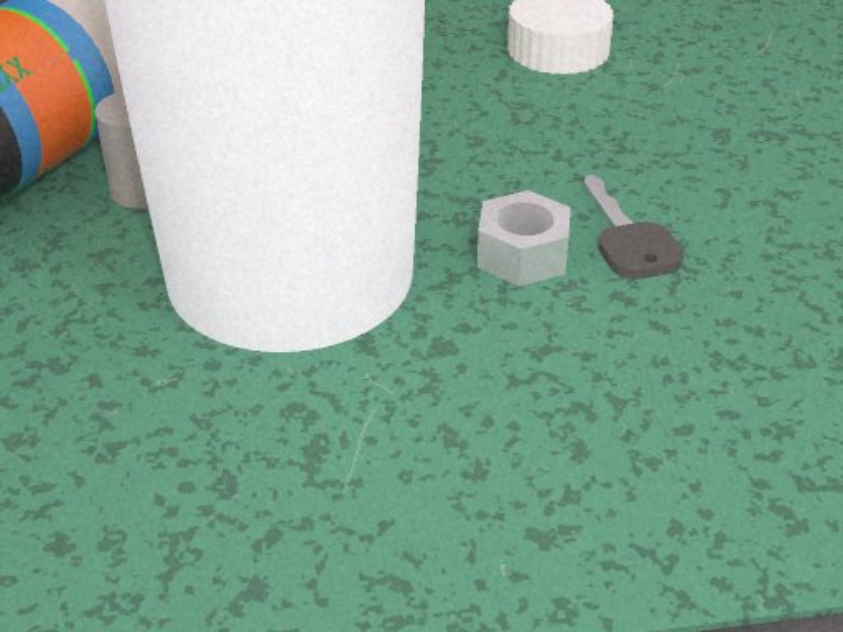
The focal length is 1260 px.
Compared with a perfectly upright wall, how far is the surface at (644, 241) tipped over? 90°
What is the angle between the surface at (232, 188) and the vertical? 2°
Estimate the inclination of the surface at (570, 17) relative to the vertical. 90°
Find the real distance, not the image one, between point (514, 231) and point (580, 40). 0.108 m
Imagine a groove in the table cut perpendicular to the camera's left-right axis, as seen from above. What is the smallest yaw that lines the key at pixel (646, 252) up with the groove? 16°
